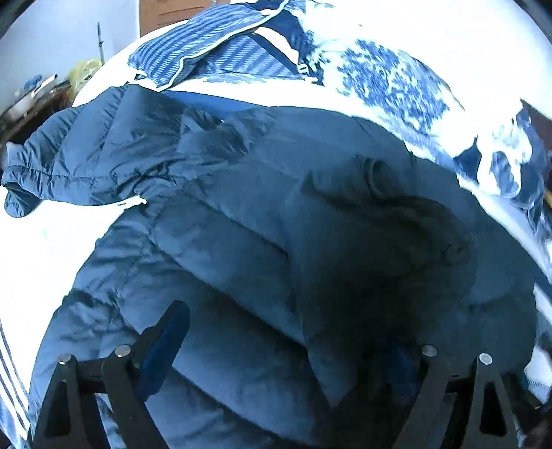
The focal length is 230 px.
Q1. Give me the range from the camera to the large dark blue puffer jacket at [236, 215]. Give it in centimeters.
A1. 18.2

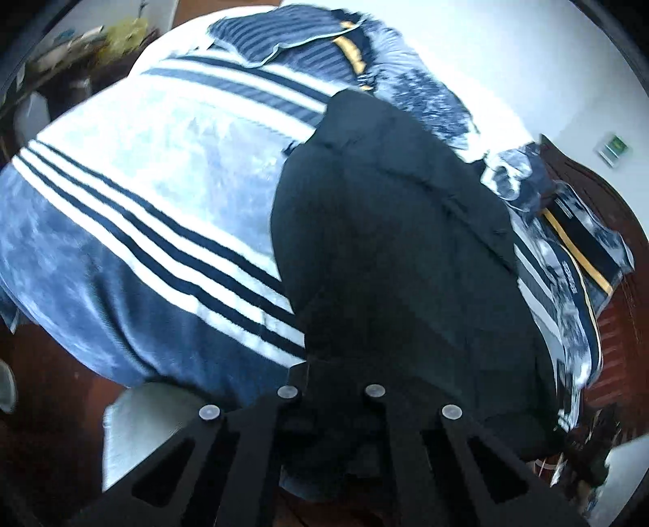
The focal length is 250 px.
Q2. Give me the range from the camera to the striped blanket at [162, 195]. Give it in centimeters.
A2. 21.9

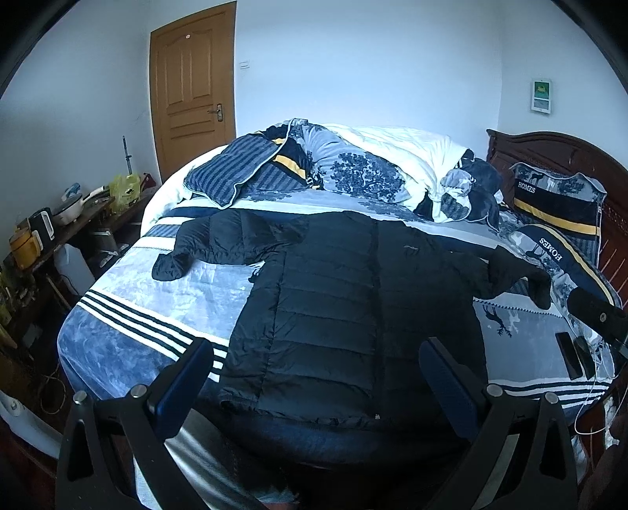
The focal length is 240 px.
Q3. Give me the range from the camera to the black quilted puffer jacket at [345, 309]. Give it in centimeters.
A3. 44.9

